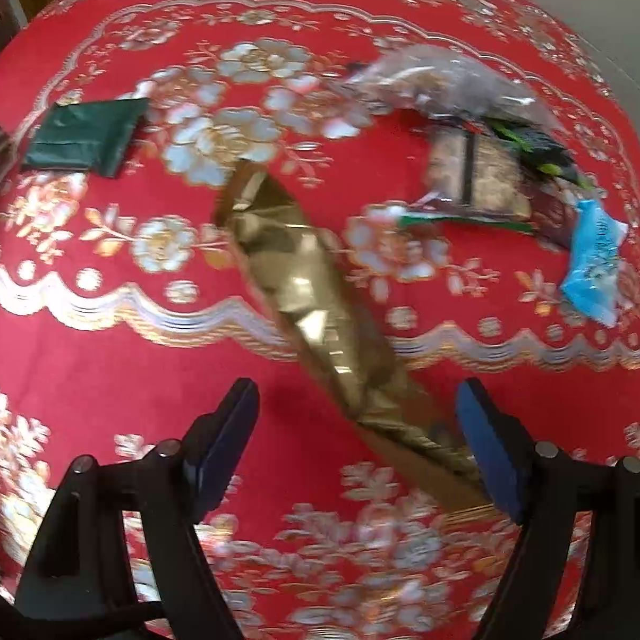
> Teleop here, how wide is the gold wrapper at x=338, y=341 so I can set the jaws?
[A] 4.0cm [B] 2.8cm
[B]
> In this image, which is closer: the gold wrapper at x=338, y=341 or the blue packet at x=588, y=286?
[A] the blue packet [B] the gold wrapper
[B]
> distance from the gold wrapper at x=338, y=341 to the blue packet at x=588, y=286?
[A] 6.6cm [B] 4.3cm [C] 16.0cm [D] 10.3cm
[C]
